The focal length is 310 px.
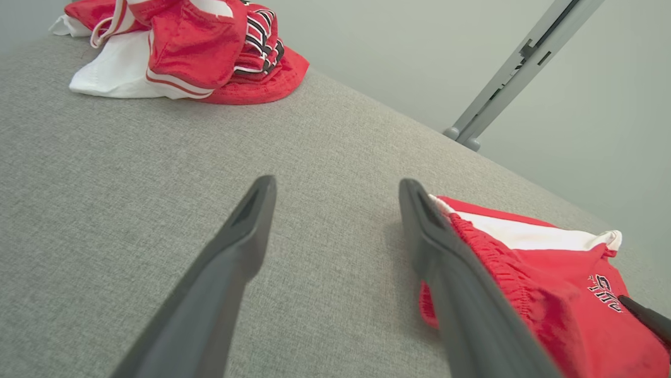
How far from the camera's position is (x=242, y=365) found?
16.8cm

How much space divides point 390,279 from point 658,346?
23.9 cm

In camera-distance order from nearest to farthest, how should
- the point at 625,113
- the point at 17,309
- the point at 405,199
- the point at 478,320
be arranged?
the point at 478,320, the point at 405,199, the point at 17,309, the point at 625,113

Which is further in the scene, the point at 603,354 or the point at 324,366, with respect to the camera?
the point at 603,354

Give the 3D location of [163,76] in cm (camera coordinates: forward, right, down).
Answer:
(22.0, -12.8, -8.4)

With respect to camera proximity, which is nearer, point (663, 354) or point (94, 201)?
point (94, 201)

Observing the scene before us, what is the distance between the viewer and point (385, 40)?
714 millimetres

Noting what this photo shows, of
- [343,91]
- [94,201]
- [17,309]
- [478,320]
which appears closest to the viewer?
[478,320]

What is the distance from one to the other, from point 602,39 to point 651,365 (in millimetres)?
684

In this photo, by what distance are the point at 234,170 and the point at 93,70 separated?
14.3 centimetres

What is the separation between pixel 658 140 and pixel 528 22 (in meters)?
0.461

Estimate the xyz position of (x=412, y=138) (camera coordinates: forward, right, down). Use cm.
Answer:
(39.9, 10.1, -6.7)

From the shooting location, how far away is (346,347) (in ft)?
0.634

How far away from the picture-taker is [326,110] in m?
0.353

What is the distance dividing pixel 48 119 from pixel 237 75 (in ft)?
0.497

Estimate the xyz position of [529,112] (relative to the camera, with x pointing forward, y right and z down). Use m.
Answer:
(0.759, 0.487, -0.193)

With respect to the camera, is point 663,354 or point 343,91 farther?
point 343,91

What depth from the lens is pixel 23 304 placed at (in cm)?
14.4

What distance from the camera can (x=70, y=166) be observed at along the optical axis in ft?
0.637

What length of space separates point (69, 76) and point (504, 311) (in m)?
0.340

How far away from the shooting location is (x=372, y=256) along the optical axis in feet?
0.789

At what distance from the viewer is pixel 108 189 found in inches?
7.64

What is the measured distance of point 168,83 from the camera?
227 millimetres
